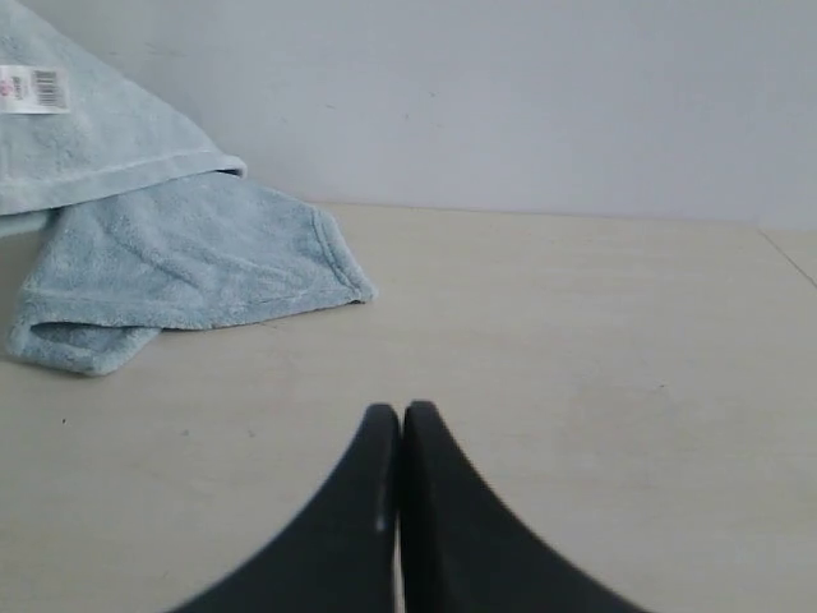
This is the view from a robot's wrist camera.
Measured at the fingertips, my distance to the towel near (167, 254) is forty-one centimetres.
